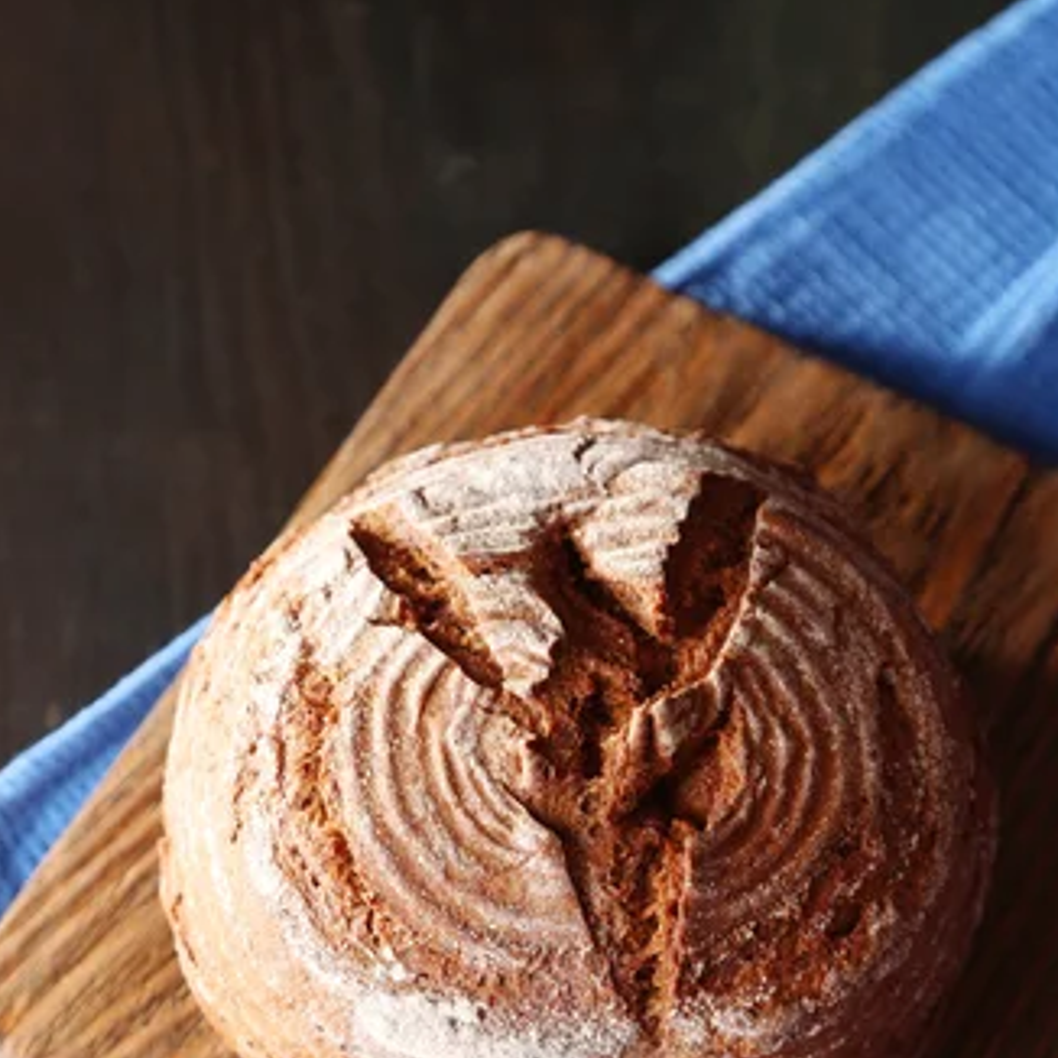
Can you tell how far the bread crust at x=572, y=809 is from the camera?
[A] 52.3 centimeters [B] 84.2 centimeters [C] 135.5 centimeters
B
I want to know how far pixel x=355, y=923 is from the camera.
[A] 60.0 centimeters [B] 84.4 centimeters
B
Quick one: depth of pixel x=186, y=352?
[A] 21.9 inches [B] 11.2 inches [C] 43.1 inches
C
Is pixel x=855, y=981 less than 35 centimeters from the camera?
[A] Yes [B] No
B
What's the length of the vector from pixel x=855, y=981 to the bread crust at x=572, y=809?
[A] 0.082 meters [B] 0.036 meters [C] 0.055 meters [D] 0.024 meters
A
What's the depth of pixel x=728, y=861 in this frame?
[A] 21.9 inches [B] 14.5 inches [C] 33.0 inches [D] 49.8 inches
C
